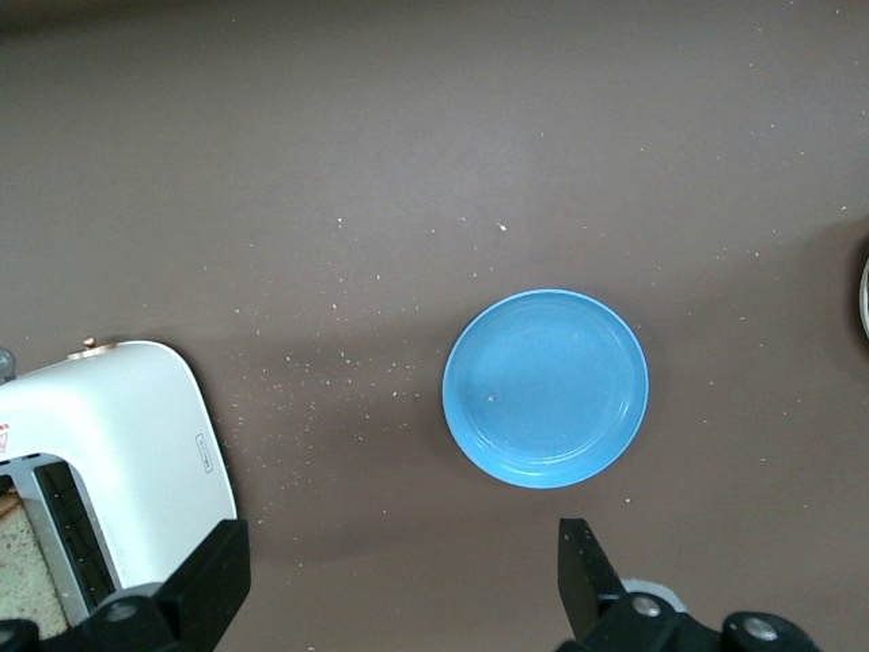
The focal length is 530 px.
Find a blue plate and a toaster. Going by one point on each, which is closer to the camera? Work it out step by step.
Blue plate: pixel (547, 372), depth ≈ 52.0 cm
Toaster: pixel (113, 462), depth ≈ 37.3 cm
Comparison: 37.3 < 52.0
Closer to the camera: toaster
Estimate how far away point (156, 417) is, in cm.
43.0
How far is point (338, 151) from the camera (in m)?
0.490
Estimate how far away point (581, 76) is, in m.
0.481
